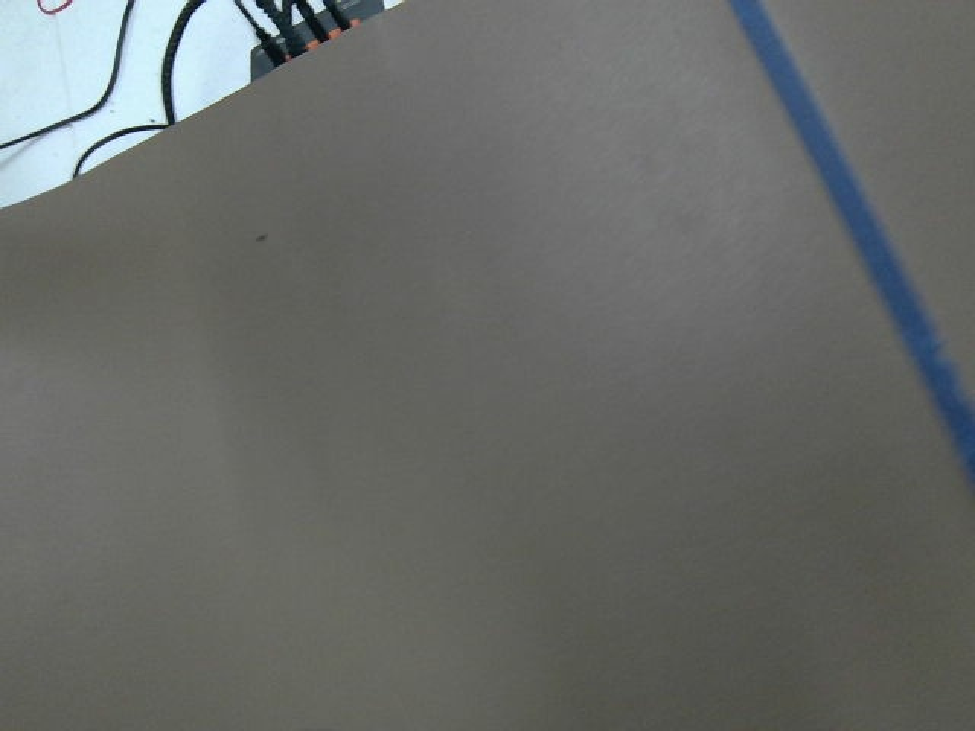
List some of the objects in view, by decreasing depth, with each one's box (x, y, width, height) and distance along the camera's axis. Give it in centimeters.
1. black cable: [233, 0, 53, 67]; 40.2 cm
2. black cable: [161, 0, 45, 125]; 35.9 cm
3. blue tape strip: [730, 0, 245, 484]; 22.8 cm

